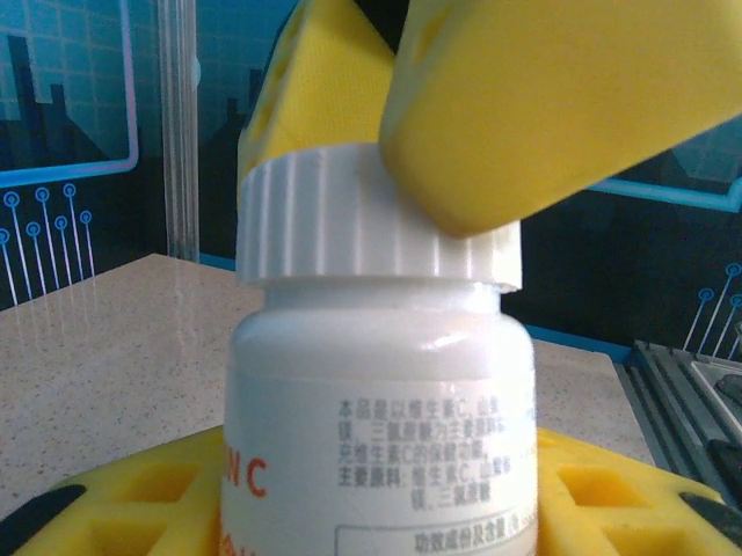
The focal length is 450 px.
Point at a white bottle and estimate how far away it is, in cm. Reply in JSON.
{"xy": [379, 423], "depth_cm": 4.7}
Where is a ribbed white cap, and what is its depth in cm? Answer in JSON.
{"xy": [322, 211], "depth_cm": 4.9}
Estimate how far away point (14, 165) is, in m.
0.503
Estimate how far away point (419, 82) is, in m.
0.042
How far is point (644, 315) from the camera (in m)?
0.614
